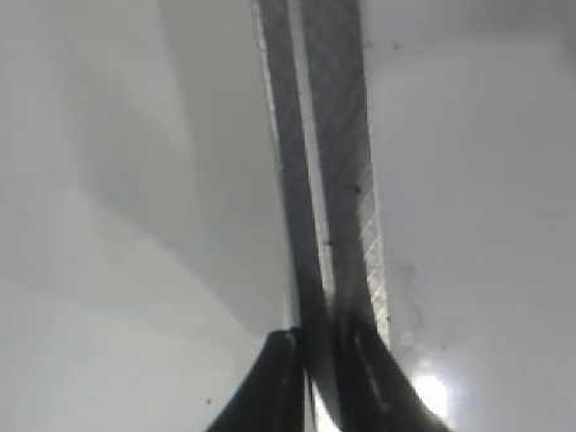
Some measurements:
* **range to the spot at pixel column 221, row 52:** 5in.
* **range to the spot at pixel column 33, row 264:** 6in.
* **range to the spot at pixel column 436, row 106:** 5in.
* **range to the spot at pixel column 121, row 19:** 5in.
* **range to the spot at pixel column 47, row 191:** 6in.
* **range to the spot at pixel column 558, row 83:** 5in.
